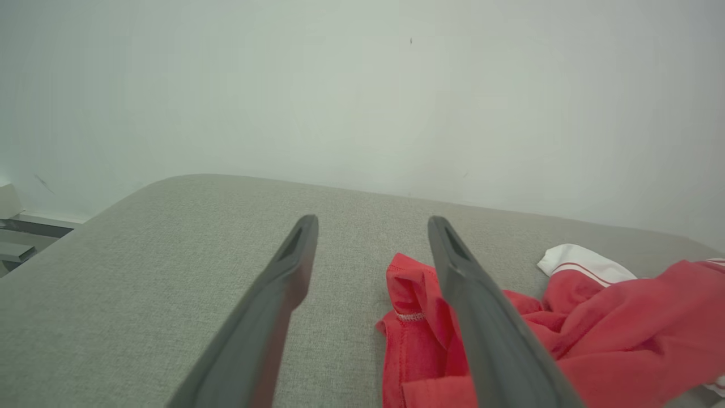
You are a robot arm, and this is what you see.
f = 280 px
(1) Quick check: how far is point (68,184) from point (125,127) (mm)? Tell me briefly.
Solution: Straight line: 248 mm.
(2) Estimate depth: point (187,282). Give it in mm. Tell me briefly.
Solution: Approximately 239 mm.
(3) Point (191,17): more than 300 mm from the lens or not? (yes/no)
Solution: Yes
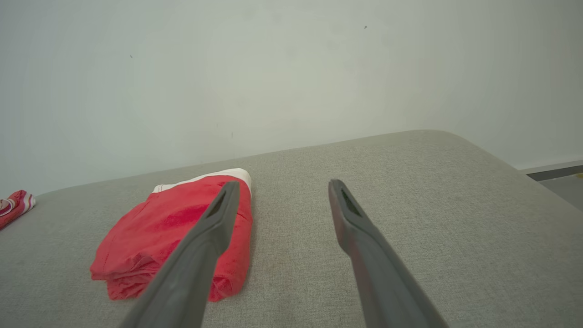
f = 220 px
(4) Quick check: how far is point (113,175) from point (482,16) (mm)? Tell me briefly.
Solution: Straight line: 1102 mm.
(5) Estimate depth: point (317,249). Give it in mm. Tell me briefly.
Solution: Approximately 233 mm.
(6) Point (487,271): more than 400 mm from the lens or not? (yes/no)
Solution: No
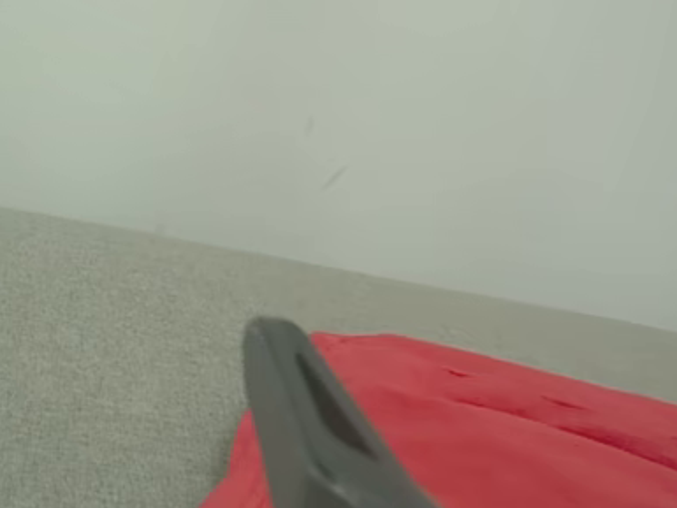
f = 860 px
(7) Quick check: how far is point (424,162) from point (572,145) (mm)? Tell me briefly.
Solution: Straight line: 113 mm.
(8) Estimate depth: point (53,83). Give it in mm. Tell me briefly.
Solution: Approximately 592 mm.
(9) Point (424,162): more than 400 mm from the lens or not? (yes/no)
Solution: Yes
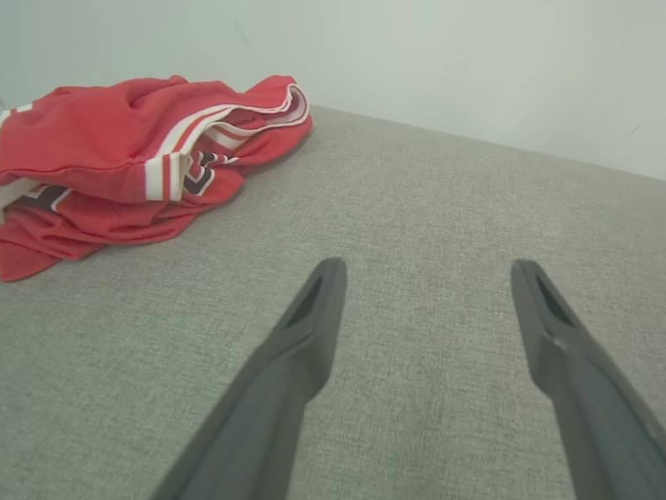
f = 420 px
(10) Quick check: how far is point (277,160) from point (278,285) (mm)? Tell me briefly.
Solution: Straight line: 140 mm.
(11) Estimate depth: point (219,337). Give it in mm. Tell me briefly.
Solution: Approximately 204 mm.
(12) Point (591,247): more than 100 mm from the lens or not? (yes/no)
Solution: Yes
